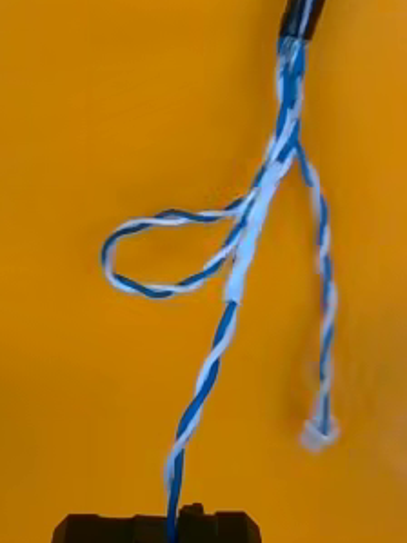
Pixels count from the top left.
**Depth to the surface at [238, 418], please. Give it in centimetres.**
15.7 cm

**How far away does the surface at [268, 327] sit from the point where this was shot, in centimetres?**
14.7 cm

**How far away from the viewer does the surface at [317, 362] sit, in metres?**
0.151 m

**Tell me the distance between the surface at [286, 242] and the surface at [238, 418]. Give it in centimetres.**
4.1 cm

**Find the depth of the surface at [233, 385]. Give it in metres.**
0.153 m

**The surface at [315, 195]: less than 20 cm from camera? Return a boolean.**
True

